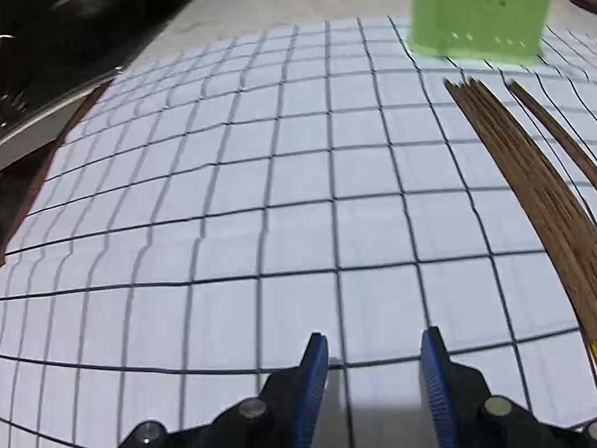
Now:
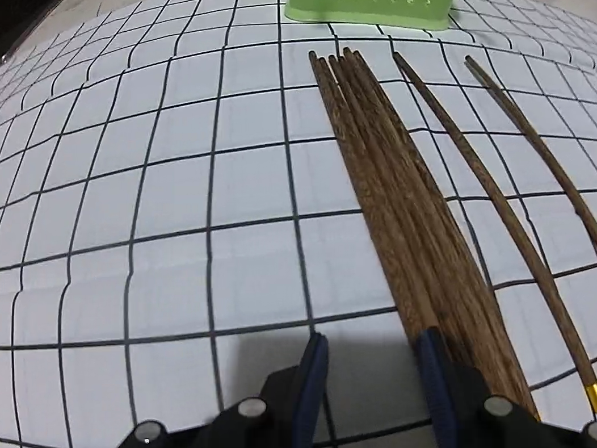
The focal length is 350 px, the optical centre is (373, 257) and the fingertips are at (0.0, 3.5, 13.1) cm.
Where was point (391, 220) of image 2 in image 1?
[534, 194]
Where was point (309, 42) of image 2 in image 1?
[440, 72]
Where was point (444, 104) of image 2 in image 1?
[555, 119]
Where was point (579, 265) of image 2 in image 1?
out of view
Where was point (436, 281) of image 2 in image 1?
[570, 233]
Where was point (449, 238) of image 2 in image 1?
[573, 207]
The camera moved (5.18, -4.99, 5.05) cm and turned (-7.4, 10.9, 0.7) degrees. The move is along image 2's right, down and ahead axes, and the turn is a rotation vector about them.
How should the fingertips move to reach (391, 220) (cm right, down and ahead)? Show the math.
Match in image 1: (534, 194)
Lens distortion: too large to triangulate
Depth by eye ≈ 15.5 cm
Right of the camera = (x − centre x) × depth / focal length = (391 − 373) × 15.5 / 350 = 0.8 cm
Down from the camera = (y − centre y) × depth / focal length = (220 − 257) × 15.5 / 350 = -1.6 cm
Offset = (right, down, depth) − fingertips = (0.8, -1.6, 15.5) − (0.0, 3.5, 13.1) = (0.8, -5.1, 2.4) cm
If I closed now, would that point be between the fingertips? no
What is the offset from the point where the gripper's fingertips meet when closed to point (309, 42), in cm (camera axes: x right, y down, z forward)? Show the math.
Match in image 1: (440, 72)
Lens distortion: too large to triangulate
Depth by eye ≈ 21.2 cm
Right of the camera ≈ -4.5 cm
Down from the camera ≈ -15.3 cm
Offset = (right, down, depth) − fingertips = (-4.5, -15.3, 21.2) − (0.0, 3.5, 13.1) = (-4.5, -18.8, 8.1) cm
If I closed now, would that point be between the fingertips? no
